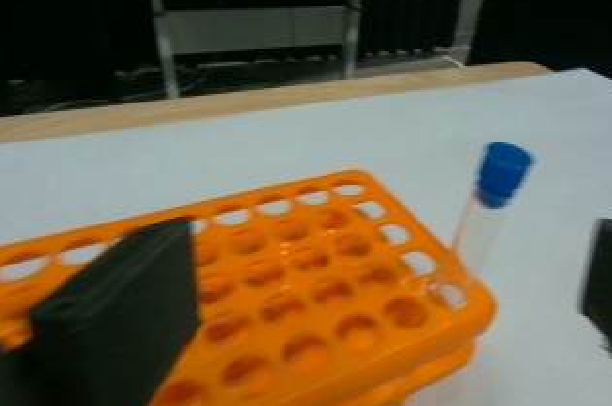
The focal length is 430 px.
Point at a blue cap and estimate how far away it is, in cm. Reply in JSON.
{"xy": [507, 162], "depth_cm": 14.0}
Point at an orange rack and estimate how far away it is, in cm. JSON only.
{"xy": [331, 334], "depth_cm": 16.4}
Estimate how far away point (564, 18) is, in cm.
117.5
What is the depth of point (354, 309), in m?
0.175
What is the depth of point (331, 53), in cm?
233.6
